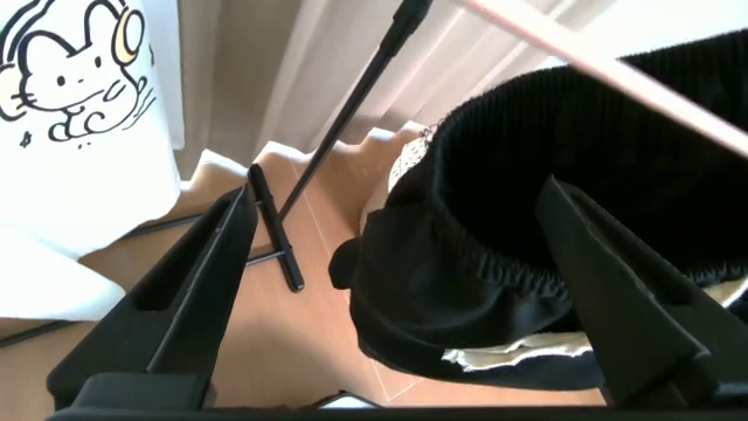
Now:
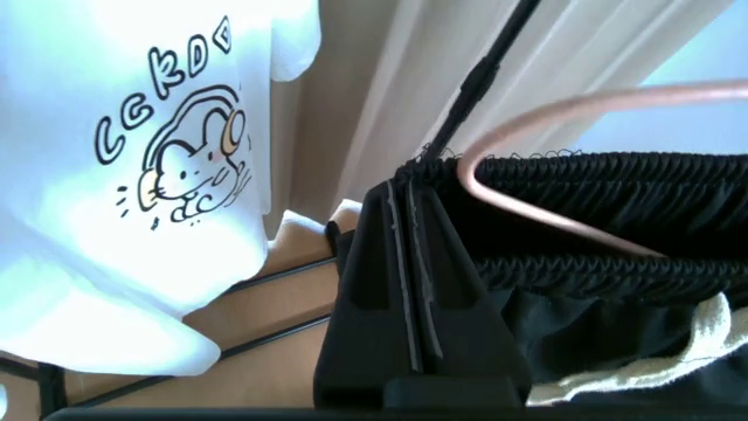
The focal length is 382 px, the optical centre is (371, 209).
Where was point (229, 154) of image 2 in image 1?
[125, 65]
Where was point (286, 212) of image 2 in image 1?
[205, 151]
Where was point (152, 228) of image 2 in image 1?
[22, 145]
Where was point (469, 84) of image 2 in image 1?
[403, 13]
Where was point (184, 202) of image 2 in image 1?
[65, 117]
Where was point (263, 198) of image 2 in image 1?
[174, 128]
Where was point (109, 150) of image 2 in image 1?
out of view
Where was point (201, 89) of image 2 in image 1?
out of view
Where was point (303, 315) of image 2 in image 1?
hidden
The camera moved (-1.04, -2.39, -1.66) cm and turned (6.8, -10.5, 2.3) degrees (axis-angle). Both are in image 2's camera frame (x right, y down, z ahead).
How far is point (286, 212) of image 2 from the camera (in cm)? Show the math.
In image 1: (205, 151)
Lens distortion: small
With the camera's turn undone = (205, 151) rotated by (-6.8, 10.5, -2.3) degrees = (283, 204)
Disparity in y = 204 - 212 = -8 px, too small to triangulate
Depth ≈ 120.3 cm
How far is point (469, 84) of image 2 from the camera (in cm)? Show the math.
In image 1: (403, 13)
Lens distortion: small
With the camera's turn undone = (403, 13) rotated by (-6.8, 10.5, -2.3) degrees = (465, 60)
Disparity in y = 60 - 84 = -24 px
Pixels from centre = 60 - 209 = -149 px
Depth = (focal length × move down - pixels from centre × move ahead) / disparity = (382 × (-2.39) - (-149) × (-1.66)) / (-24) = (-912.98 - 247.34) / (-24) = -1160.32 / (-24) = 48.3 cm
